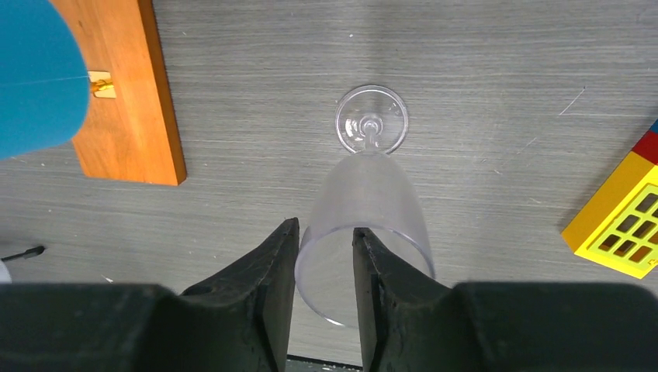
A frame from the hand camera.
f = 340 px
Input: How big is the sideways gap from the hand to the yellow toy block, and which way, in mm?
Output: 244 mm right
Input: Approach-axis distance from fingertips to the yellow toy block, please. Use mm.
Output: around 70 mm
